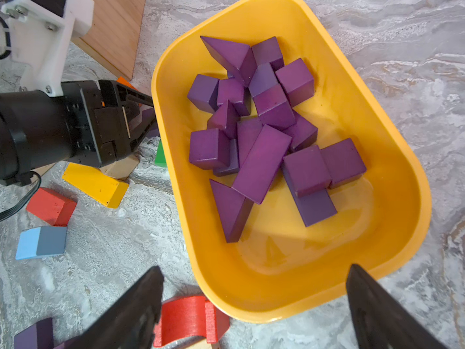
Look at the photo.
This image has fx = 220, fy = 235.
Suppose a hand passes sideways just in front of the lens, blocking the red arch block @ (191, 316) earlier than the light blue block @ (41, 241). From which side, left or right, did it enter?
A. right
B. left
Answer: A
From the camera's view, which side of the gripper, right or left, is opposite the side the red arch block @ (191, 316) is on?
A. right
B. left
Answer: A
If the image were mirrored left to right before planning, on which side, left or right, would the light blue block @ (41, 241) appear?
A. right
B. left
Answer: A
